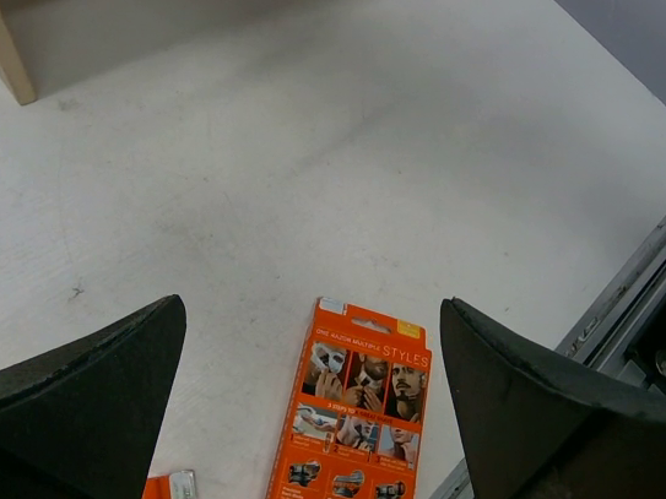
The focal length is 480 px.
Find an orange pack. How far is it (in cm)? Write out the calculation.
Location: (345, 471)
Endpoints: (286, 417), (418, 445)
Size in pixels = sqrt((418 - 286)^2 + (445 - 417)^2) = 135 px
Real size: about 9.9 cm
Distance from the camera = focal length * real size / size in pixels = 480 * 9.9 / 135 = 35.2 cm
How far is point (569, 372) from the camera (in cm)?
8.9
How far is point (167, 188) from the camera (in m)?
0.41
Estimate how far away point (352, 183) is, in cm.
45.6
